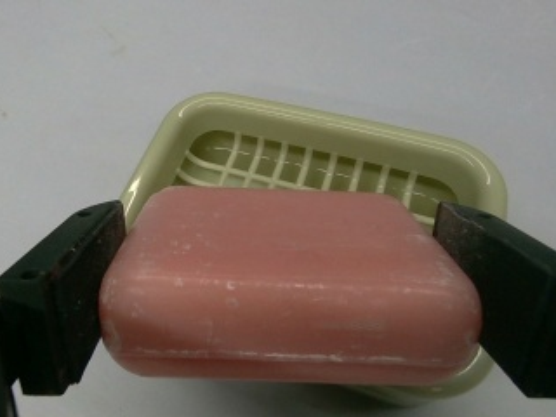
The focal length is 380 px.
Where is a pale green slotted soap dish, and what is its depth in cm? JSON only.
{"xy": [235, 141], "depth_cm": 15.6}
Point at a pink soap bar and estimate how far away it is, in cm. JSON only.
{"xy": [275, 285], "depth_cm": 7.0}
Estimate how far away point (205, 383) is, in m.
0.130
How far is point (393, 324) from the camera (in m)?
0.069
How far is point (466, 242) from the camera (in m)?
0.084
